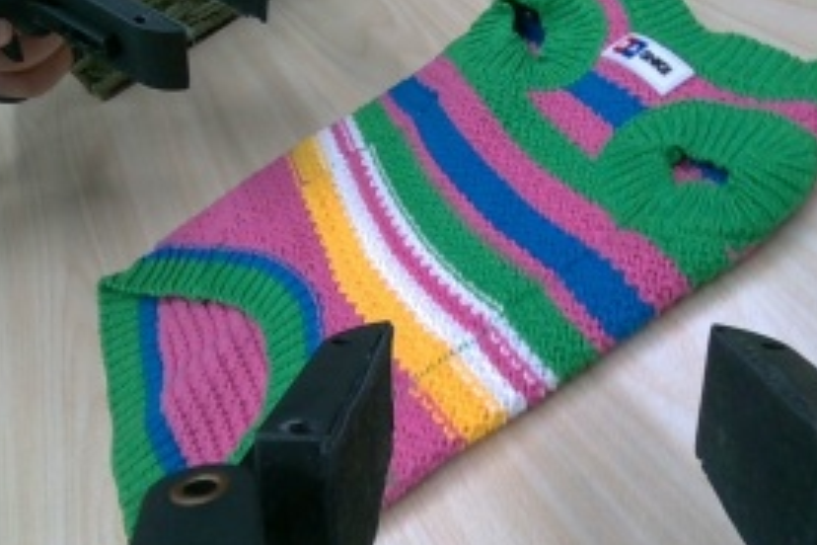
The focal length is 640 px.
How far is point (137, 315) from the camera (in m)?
0.25
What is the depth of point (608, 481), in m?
0.17
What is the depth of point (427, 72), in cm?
26.8
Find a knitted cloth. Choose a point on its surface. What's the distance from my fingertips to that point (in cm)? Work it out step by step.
Where the fingertips would meet: pixel (535, 372), depth ≈ 11.2 cm
Knitted cloth: pixel (504, 211), depth ≈ 21.3 cm
Ahead = object depth - fingertip depth = 21.3 - 11.2 = 10.1 cm
Right of the fingertips ≈ -0.2 cm
Down from the fingertips ≈ -4.6 cm
Straight-line distance = √(ahead² + right² + down²) = √(10.1² + (-0.2)² + (-4.6)²) = 11.1 cm
